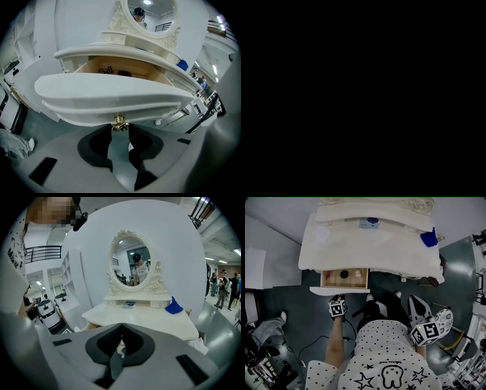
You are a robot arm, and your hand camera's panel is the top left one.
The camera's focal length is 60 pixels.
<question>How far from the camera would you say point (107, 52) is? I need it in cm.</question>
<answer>13.9 cm, roughly.</answer>
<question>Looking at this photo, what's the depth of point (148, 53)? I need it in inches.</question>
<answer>5.8 in or so.</answer>
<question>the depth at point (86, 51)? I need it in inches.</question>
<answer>It's 5.1 in away.</answer>
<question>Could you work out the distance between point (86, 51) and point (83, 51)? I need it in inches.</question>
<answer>Best guess: 0.4 in.</answer>
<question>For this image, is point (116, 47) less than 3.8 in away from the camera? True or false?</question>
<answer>False</answer>
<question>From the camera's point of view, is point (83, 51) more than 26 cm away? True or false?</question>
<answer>False</answer>
